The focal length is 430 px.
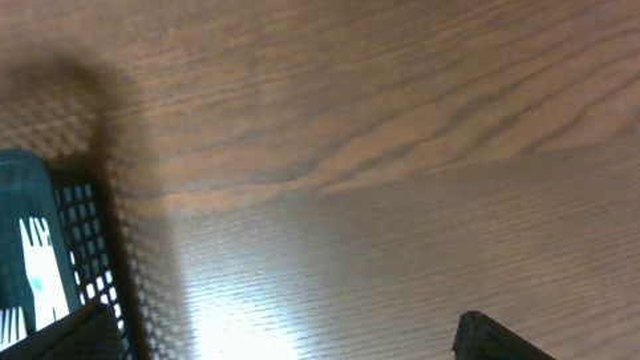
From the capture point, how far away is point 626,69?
1.022 feet

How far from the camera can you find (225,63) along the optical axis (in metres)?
0.30

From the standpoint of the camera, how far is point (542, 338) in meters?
0.33

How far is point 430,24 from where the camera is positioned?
30.4 centimetres

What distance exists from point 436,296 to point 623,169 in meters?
0.16

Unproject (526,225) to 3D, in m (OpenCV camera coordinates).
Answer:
(0.146, 0.032, 0.318)

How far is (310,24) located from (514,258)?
220 millimetres

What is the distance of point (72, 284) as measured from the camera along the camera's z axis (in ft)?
0.73

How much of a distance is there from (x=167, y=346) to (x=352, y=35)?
0.27 meters

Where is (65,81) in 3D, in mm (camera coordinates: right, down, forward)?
(-185, -71, 297)

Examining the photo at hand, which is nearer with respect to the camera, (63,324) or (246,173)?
(63,324)

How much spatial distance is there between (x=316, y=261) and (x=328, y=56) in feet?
0.48

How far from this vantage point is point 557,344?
325 millimetres

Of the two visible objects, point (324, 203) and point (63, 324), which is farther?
point (324, 203)

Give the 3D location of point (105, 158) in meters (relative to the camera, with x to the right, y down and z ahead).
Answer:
(-0.157, -0.016, 0.303)

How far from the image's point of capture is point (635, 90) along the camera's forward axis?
0.31 metres

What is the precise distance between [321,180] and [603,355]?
24.0 centimetres

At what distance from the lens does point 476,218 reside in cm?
31.6

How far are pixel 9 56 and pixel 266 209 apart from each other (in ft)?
0.71

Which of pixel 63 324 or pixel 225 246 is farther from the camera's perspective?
pixel 225 246

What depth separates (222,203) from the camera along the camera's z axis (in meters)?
0.31
